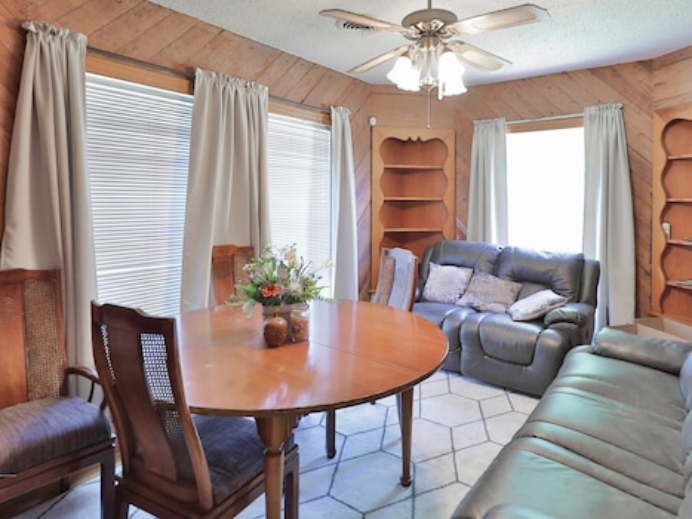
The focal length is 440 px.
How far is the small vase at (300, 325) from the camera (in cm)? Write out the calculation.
Edge pixels: (299, 303), (299, 342)
True size: about 17.9 cm
Size in the image = 342 - 303 = 39 px
Depth = focal length * true size / size in the image = 440 * 17.9 / 39 = 201.9 cm
